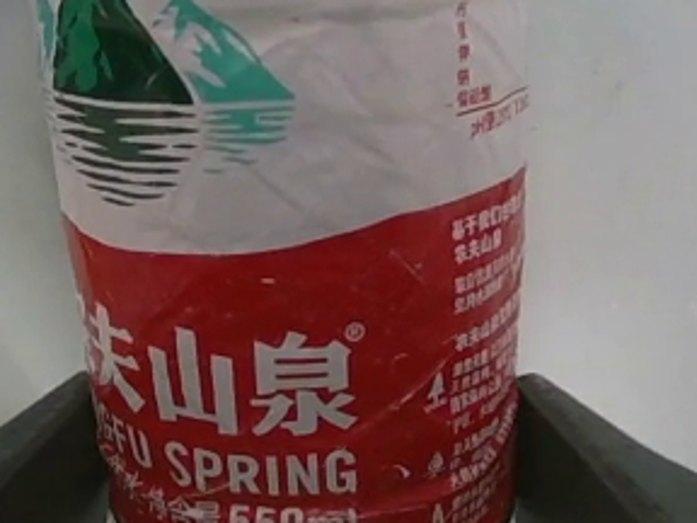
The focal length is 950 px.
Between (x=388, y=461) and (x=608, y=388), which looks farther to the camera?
(x=608, y=388)

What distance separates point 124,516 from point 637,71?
104mm

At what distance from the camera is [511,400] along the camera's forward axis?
130 mm

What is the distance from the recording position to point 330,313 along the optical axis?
104 mm

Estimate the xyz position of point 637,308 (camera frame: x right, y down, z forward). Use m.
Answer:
(0.051, 0.008, 0.167)

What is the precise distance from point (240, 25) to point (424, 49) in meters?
0.019

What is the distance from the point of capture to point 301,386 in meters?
0.106

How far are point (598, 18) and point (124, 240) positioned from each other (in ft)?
0.284

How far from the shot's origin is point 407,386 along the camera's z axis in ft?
0.359

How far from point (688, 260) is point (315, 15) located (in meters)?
0.096

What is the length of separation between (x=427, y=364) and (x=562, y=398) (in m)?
0.030

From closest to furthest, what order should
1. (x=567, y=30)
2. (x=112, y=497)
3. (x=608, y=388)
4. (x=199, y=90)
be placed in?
(x=199, y=90) → (x=112, y=497) → (x=567, y=30) → (x=608, y=388)

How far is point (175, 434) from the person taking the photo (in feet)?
0.366

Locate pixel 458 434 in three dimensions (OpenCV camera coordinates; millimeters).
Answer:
(13, 21, 116)

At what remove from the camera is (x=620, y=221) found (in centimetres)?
16.2

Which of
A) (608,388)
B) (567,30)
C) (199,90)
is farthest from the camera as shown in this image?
(608,388)

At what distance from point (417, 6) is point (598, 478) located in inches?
2.07

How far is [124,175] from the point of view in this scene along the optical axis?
0.337 feet

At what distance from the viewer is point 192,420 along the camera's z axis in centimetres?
11.0

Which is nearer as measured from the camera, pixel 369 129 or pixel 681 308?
pixel 369 129

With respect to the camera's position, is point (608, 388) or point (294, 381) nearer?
point (294, 381)

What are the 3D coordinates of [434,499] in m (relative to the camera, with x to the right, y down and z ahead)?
(0.011, 0.029, 0.117)

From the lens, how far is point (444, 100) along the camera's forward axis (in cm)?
10.1
